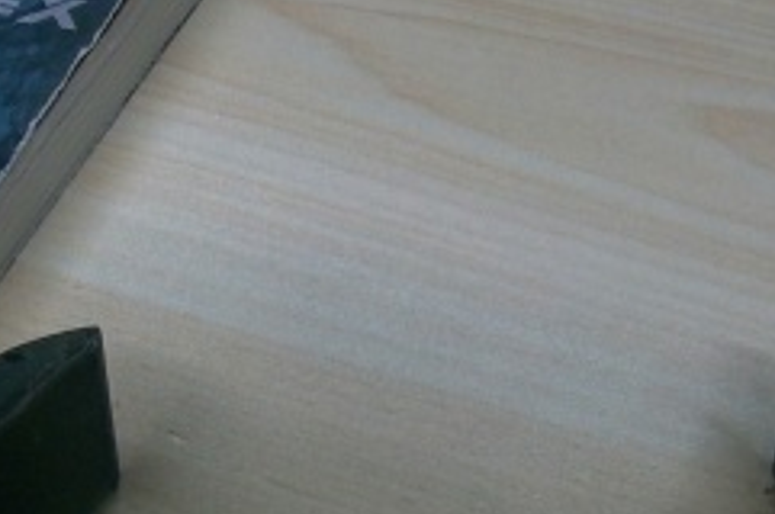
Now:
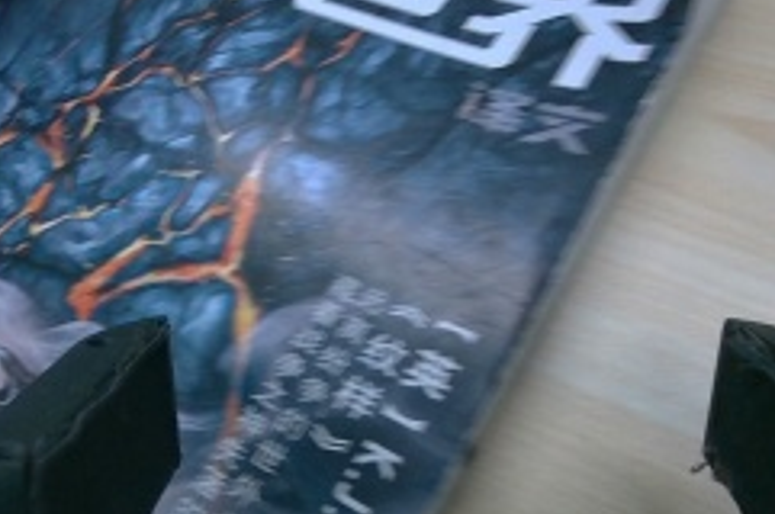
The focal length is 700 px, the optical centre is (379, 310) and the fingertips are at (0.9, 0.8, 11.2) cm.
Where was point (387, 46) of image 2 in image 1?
out of view
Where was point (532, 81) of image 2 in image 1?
out of view
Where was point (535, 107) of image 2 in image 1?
out of view
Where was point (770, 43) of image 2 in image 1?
out of view
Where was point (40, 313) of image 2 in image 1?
out of view
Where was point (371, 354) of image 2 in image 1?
out of view
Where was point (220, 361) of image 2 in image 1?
out of view
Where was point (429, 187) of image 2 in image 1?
out of view
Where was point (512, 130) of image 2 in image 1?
[9, 12]
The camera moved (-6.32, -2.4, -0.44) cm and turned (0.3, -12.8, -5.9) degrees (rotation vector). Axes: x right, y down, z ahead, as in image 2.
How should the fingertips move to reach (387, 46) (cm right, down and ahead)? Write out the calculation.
Same point in image 1: out of view, so can't triangulate
Depth by eye ≈ 17.7 cm
Right of the camera = (x - centre x) · depth / focal length = (387 - 379) · 17.7 / 700 = 0.2 cm
Down from the camera = (y - centre y) · depth / focal length = (46 - 310) · 17.7 / 700 = -6.7 cm
From the fingertips = (right, down, depth) - fingertips = (0.2, -6.7, 17.7) - (0.9, 0.8, 11.2) = (-0.7, -7.5, 6.5) cm
Would the fingertips close on that exact spot? no
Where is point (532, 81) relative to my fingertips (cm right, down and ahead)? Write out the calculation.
Same point in image 1: out of view, so can't triangulate
Depth by eye ≈ 16.4 cm
Right of the camera = (x - centre x) · depth / focal length = (532 - 379) · 16.4 / 700 = 3.6 cm
Down from the camera = (y - centre y) · depth / focal length = (81 - 310) · 16.4 / 700 = -5.4 cm
From the fingertips = (right, down, depth) - fingertips = (3.6, -5.4, 16.4) - (0.9, 0.8, 11.2) = (2.7, -6.2, 5.2) cm
Would the fingertips close on that exact spot? no
